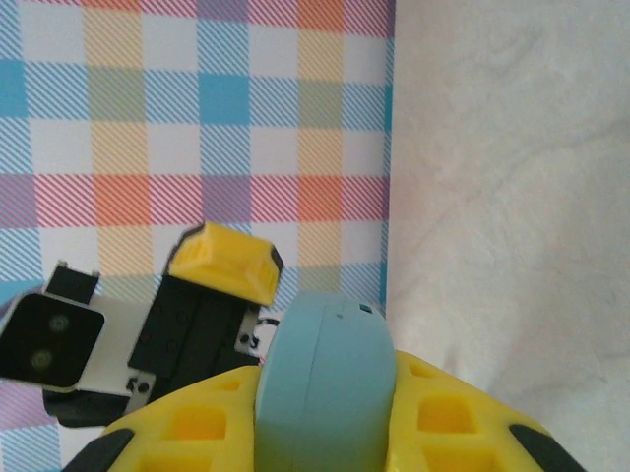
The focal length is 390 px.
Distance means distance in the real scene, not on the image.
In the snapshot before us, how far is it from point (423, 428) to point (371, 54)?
77.7cm

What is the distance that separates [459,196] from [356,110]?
12.36 inches

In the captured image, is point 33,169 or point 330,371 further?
point 33,169

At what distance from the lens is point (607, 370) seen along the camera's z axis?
326 millimetres

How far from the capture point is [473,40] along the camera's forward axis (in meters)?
0.48

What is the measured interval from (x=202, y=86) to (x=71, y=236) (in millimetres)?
339

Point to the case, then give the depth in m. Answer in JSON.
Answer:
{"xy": [325, 379], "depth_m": 0.070}

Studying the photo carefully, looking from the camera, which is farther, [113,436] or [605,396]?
[605,396]

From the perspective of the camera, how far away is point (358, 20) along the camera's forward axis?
0.72 meters

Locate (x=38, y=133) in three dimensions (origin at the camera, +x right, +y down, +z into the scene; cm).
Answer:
(-43.7, -16.8, 61.6)

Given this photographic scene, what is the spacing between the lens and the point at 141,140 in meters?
0.65

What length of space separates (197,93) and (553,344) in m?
0.63

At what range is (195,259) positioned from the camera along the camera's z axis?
0.18 m

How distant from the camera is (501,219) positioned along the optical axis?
1.450 ft

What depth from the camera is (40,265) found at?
64.2cm

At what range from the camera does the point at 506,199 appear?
43.2cm

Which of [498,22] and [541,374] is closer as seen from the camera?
[541,374]

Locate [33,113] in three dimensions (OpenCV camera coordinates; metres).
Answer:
(-0.441, -0.198, 0.611)
